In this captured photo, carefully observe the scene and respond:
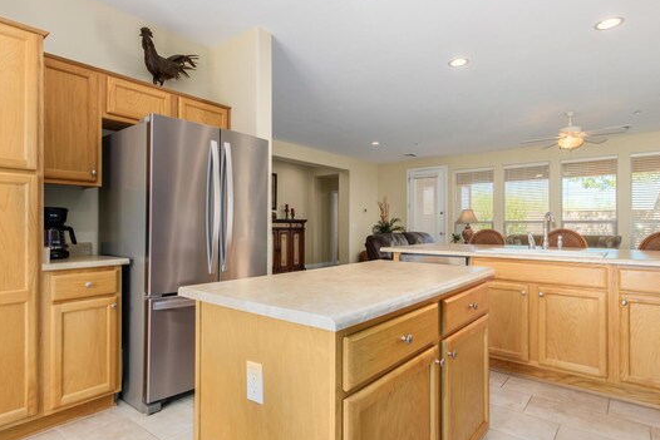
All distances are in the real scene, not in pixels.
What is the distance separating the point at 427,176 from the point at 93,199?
7046 millimetres

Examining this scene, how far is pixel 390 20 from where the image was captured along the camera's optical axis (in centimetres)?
270

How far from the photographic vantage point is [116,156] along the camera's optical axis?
2.40 m

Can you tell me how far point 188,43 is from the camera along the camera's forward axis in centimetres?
310

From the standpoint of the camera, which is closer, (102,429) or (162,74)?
(102,429)

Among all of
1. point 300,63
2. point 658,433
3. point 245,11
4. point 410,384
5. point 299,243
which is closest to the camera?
point 410,384

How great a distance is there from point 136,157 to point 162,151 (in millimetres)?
208

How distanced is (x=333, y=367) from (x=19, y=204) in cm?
185

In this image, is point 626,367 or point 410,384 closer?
point 410,384

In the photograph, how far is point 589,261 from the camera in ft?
7.69

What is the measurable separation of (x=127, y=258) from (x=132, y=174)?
0.51 metres

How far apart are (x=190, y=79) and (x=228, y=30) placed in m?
0.53

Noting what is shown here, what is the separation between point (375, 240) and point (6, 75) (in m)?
4.40

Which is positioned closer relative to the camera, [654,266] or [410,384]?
[410,384]

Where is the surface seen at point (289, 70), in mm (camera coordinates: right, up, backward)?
(-395, 1454, -3604)

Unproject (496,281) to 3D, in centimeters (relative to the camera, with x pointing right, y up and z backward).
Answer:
(123, -46, -272)

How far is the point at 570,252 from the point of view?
2.58 meters

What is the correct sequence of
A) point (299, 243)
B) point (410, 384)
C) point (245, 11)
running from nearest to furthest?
1. point (410, 384)
2. point (245, 11)
3. point (299, 243)

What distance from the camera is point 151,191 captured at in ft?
6.95

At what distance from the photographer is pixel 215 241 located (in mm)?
2366

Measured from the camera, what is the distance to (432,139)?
255 inches

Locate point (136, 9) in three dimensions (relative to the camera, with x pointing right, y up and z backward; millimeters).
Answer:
(-1369, 1490, -2637)

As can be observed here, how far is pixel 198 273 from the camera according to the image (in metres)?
2.31
